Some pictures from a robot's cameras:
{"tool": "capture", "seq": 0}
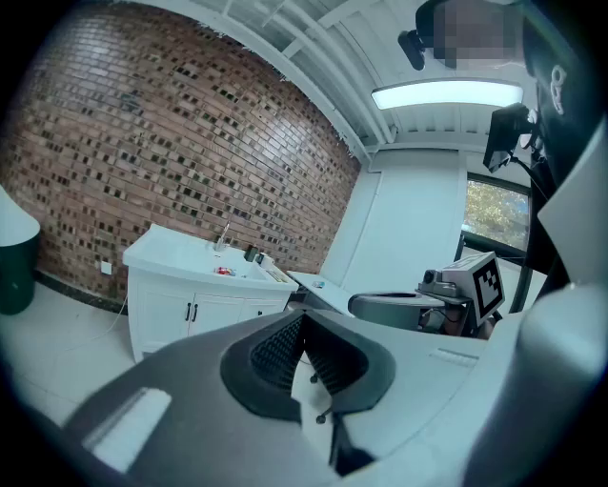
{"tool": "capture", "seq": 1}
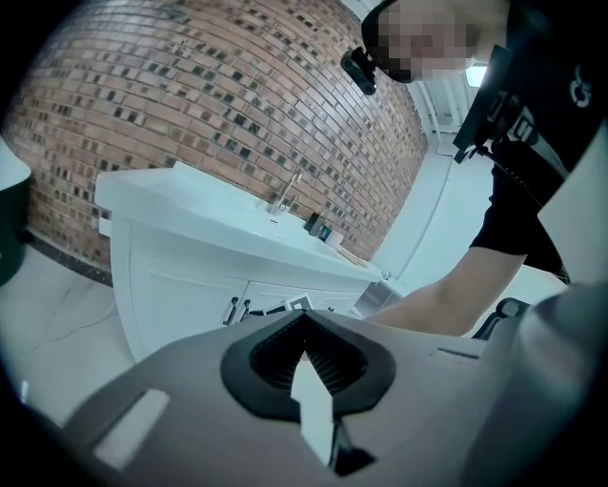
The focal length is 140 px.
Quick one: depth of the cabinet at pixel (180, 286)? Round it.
11 inches
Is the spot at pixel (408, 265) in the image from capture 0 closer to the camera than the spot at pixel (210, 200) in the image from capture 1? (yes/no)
no
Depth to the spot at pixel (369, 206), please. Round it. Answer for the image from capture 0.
69 inches
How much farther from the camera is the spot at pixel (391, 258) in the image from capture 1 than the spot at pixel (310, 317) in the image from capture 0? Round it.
53 inches
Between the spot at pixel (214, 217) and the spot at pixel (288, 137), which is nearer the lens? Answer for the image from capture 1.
the spot at pixel (214, 217)
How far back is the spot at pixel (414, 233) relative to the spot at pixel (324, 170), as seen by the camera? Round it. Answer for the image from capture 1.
20 inches
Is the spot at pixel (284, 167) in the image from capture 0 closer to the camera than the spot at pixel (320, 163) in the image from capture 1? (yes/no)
no
